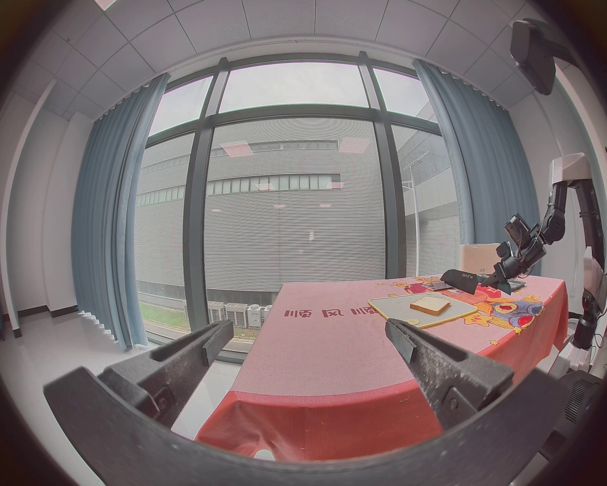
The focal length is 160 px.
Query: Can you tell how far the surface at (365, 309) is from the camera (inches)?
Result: 15.3 in or so.
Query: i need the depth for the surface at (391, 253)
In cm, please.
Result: Looks like 105.4 cm.
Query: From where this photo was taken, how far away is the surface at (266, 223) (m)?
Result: Estimated at 1.145 m.
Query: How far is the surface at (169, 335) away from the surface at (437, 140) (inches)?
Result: They're about 120.1 in apart.
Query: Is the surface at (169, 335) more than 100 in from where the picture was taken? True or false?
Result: false
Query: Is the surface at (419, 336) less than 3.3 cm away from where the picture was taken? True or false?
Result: false
